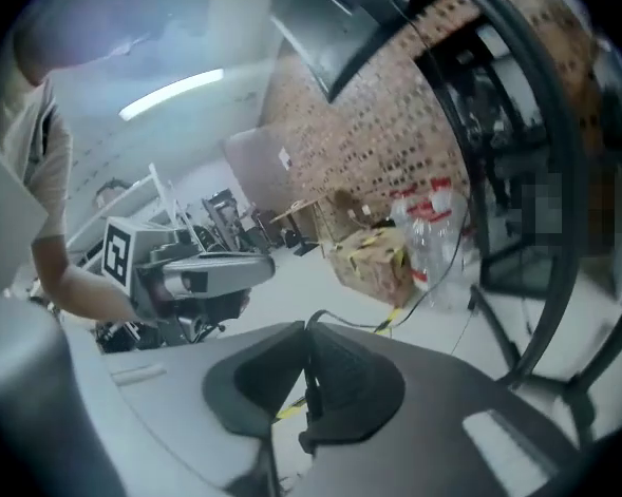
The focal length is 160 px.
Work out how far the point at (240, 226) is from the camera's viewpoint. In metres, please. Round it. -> That's 3.72 metres.
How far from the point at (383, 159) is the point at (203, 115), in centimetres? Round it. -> Somewhere around 272 centimetres.
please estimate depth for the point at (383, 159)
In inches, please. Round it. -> Around 42 inches.
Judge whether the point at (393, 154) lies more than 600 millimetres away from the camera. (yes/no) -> yes
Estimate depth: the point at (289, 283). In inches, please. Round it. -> 68 inches.
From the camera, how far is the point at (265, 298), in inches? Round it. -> 65 inches from the camera.
